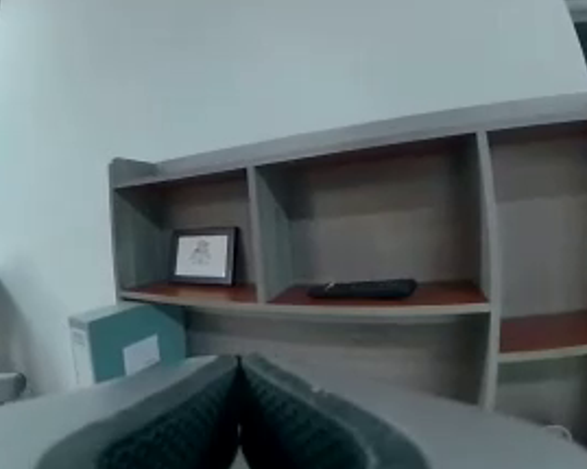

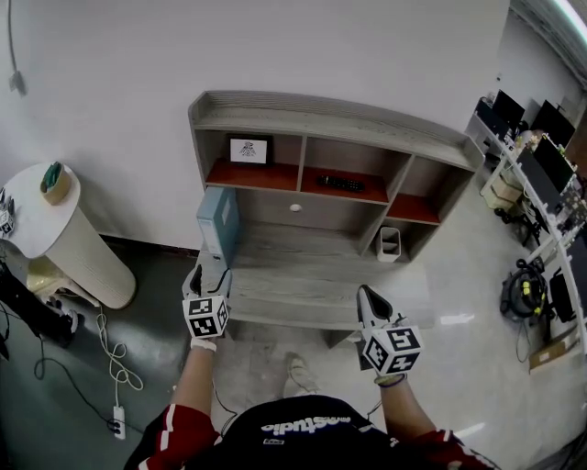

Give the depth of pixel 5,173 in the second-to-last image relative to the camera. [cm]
95 cm

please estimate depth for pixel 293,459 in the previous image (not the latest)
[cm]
9 cm

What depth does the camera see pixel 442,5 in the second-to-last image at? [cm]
47 cm

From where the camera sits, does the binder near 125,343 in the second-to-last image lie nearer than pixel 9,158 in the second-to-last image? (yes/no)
yes

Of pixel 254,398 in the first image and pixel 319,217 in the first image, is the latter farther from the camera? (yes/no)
yes

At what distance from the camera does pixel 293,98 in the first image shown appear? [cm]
57 cm

